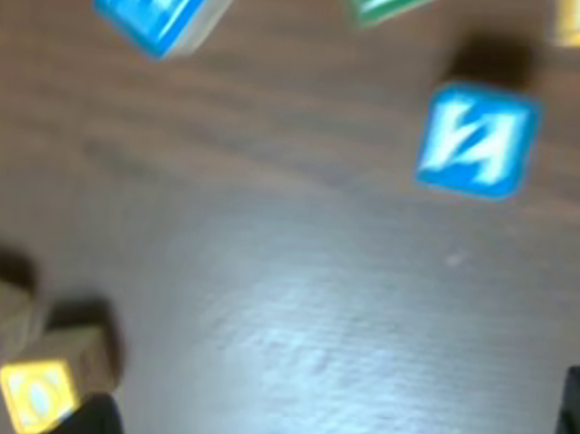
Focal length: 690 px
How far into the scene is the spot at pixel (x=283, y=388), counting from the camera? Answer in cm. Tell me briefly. Looks like 28.0 cm.
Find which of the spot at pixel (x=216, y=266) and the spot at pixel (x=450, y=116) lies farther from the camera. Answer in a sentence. The spot at pixel (x=216, y=266) is farther.
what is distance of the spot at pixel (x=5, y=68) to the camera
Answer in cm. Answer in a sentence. The camera is 26.7 cm from the spot at pixel (x=5, y=68).
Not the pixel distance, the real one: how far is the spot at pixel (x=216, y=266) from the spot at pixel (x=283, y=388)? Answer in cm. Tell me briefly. 5.7 cm
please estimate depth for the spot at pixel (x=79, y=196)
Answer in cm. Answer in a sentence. It's 27.6 cm away.
